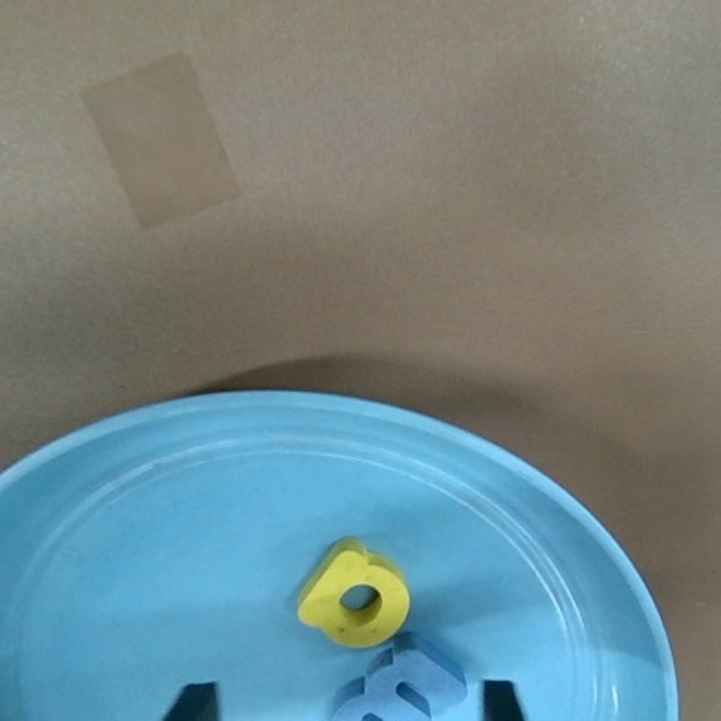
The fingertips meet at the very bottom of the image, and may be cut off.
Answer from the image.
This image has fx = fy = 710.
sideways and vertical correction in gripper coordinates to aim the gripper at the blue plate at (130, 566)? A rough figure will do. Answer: It's 0.06 m left and 0.03 m up in the gripper's frame.
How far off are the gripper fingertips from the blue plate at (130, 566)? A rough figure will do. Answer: About 0.07 m from the blue plate.
